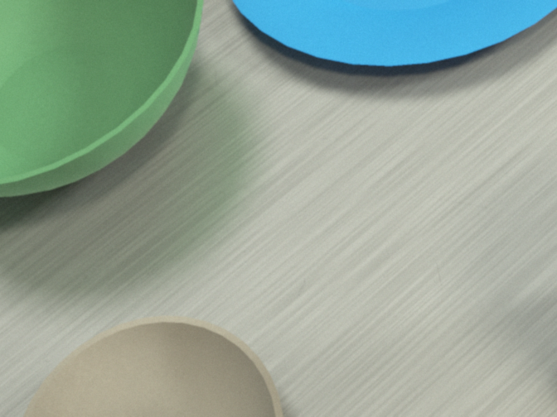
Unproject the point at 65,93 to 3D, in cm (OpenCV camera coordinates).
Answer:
(-11.5, -6.3, 52.7)

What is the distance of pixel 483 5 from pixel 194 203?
0.589 feet

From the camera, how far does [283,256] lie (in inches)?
17.62

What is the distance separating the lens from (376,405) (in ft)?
1.310

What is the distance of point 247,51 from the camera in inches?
20.54

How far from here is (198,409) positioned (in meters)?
0.411

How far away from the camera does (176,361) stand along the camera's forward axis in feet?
1.372

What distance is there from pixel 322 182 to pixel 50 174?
0.127m

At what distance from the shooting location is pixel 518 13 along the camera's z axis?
48.0 cm

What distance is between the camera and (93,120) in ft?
1.681

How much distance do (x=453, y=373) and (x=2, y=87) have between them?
0.981 ft

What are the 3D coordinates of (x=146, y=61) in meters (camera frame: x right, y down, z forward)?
(-0.072, -0.080, 0.524)

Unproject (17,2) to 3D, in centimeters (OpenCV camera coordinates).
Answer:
(-14.7, -11.6, 55.0)

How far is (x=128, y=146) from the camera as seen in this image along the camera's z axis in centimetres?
45.4

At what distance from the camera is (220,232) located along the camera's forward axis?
0.462m
